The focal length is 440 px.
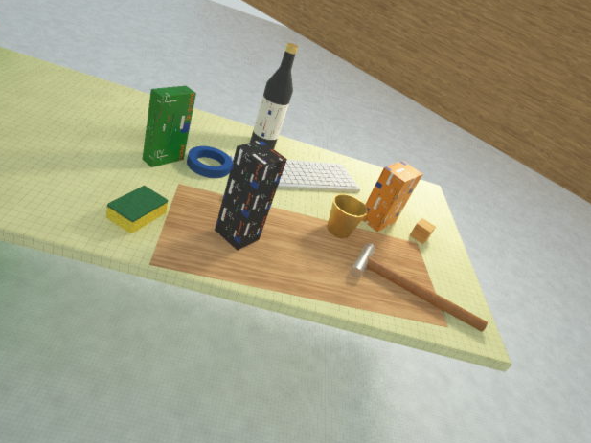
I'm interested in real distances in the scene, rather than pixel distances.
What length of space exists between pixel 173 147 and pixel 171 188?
0.375 feet

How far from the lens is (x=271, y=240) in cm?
98.0

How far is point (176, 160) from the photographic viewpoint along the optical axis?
1.102 meters

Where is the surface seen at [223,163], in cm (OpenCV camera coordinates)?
(-18.7, -15.3, 114.8)

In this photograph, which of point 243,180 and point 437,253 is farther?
point 437,253

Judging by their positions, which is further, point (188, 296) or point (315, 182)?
point (188, 296)

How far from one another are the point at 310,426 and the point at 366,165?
32.58 inches

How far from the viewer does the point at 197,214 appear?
3.182ft

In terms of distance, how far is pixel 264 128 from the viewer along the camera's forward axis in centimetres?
124.4

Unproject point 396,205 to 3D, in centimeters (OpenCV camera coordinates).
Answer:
(25.3, -4.1, 111.0)

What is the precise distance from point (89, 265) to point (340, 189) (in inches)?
36.79

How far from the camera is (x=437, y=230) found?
1.244 meters

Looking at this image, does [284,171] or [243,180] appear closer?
[243,180]

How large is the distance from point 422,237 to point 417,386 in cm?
70.0

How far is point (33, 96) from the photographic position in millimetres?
1134

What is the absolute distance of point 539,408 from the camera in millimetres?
1683

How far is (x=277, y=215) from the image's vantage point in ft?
3.475
